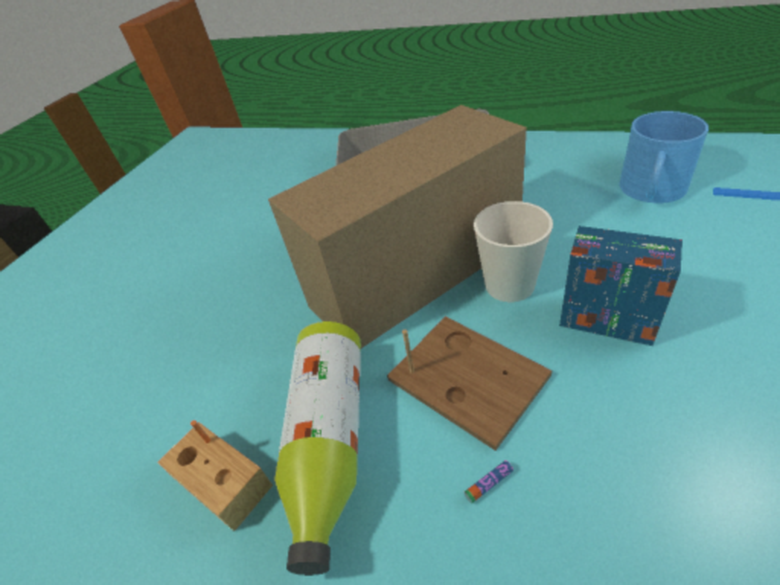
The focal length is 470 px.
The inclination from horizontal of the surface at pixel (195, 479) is 0°.
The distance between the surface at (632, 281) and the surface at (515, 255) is 11 centimetres.
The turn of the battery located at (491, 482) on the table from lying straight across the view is 33°.
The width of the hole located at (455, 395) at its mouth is 2 centimetres.
